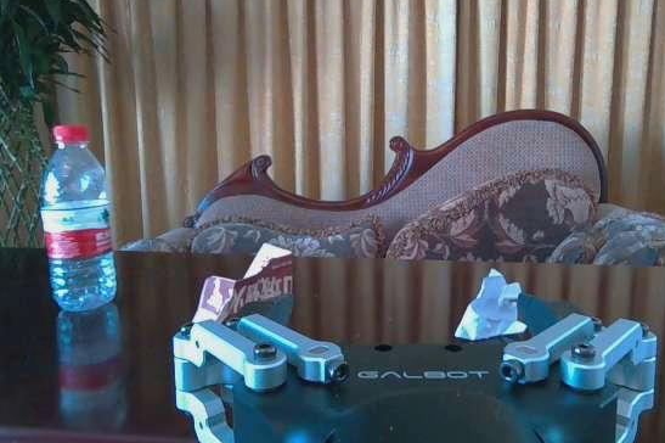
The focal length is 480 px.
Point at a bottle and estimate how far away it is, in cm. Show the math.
Position in the image: (74, 198)
Endpoints: (67, 125), (84, 309)
Size in pixels = sqrt((84 - 67)^2 + (309 - 125)^2) = 185 px
Actual size ≈ 20.6 cm
Distance from the camera = focal length * actual size / size in pixels = 480 * 20.6 / 185 = 53.4 cm
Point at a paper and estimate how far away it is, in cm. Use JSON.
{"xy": [490, 317], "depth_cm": 45.0}
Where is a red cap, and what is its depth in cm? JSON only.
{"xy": [66, 134], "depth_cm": 51.7}
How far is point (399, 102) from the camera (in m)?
2.372
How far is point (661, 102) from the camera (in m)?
2.312
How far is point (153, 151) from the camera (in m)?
2.534
